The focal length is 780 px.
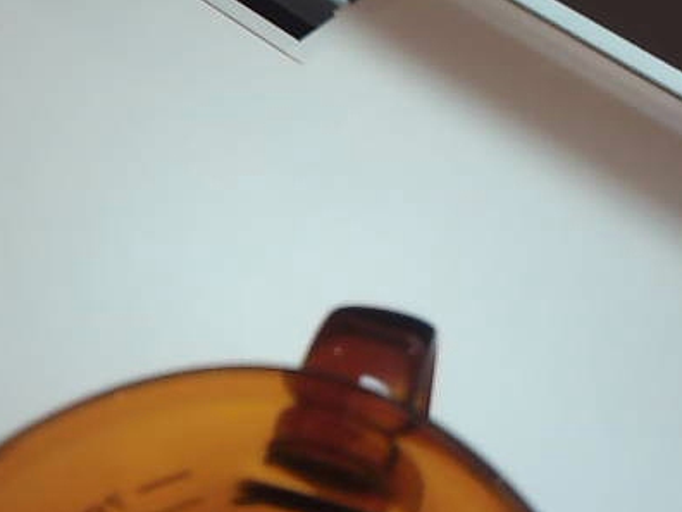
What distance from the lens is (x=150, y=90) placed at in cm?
39.5

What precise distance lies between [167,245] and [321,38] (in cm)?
17.1

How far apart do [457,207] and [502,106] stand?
89 millimetres

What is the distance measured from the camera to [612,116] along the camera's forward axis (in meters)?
0.458

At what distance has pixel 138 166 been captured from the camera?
1.197ft

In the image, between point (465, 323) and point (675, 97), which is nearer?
point (465, 323)

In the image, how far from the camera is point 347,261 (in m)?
0.356

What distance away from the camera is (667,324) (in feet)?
1.218

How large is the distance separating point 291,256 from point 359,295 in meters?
0.035

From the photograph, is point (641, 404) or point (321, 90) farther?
point (321, 90)

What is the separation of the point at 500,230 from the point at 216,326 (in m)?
0.151

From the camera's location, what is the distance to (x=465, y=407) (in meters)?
0.324

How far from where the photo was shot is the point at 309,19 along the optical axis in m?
0.454

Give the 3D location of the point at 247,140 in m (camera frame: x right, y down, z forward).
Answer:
(-0.047, -0.057, 0.388)

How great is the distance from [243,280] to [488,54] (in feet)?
0.749

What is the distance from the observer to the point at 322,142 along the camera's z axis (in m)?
0.398

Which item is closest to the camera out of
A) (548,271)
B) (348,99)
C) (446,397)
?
(446,397)

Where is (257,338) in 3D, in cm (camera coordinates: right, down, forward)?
(-3.4, 3.4, 32.3)

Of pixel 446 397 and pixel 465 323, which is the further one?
pixel 465 323

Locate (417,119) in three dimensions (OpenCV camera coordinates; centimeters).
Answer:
(4.2, -7.4, 42.2)

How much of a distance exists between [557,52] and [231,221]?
0.251 meters

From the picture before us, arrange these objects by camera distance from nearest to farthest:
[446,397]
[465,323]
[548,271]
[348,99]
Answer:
1. [446,397]
2. [465,323]
3. [548,271]
4. [348,99]

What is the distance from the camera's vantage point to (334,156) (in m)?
0.394
